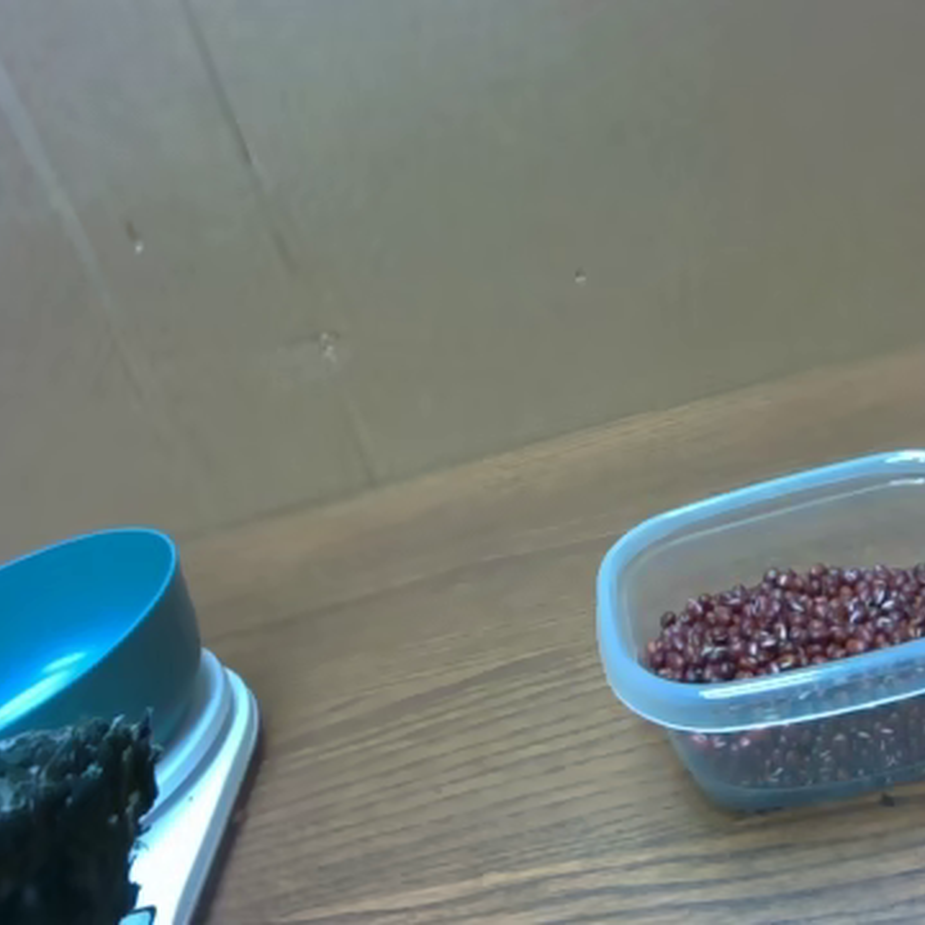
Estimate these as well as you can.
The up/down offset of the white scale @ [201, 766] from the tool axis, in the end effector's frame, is 0.199 metres down.
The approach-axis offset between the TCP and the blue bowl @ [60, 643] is 0.276 metres.
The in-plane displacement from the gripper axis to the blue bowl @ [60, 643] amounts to 0.260 metres left and 0.193 metres down.
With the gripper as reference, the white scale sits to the left.
